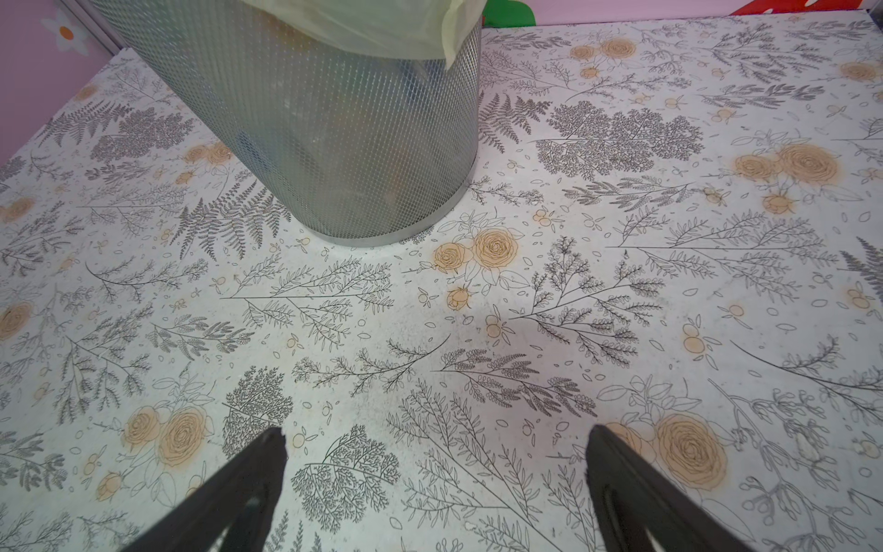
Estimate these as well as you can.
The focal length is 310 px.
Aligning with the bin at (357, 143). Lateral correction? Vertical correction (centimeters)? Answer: left 4.5 cm, up 6.7 cm
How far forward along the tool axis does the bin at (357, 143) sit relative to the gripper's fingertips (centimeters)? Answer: 13.7 cm
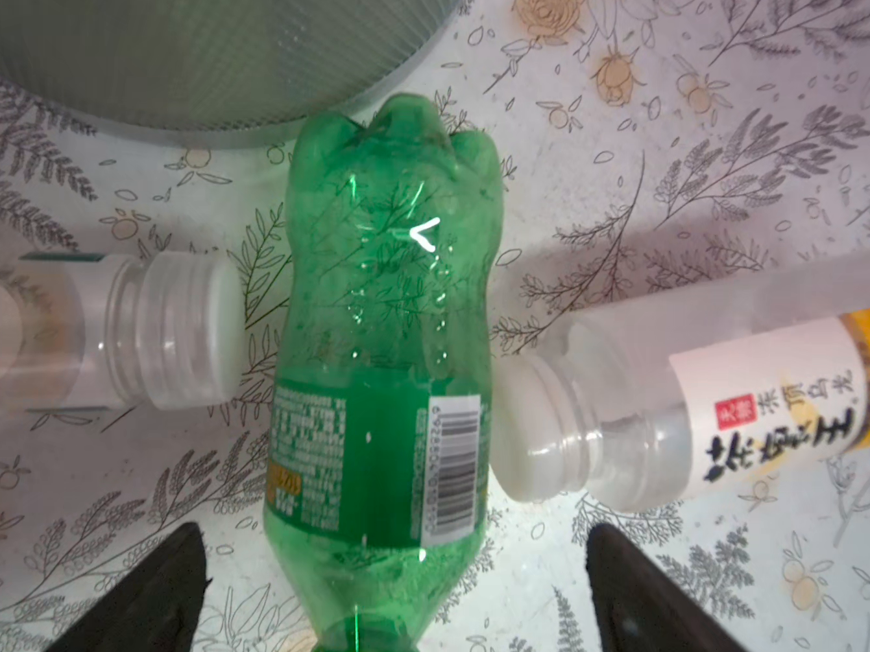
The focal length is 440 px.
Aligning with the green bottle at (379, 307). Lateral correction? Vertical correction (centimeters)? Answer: left 0.4 cm, up 4.0 cm
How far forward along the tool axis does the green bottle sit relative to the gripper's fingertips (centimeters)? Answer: 3.0 cm
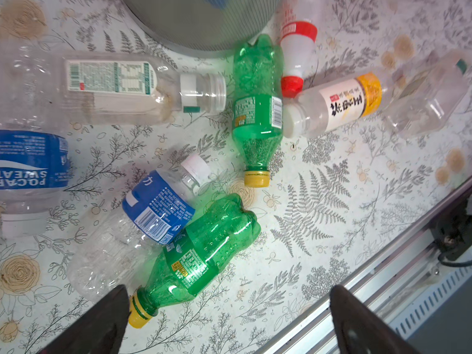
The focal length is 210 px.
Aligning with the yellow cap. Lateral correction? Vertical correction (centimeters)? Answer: left 9.1 cm, down 12.0 cm
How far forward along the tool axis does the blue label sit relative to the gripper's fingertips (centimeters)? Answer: 9.8 cm
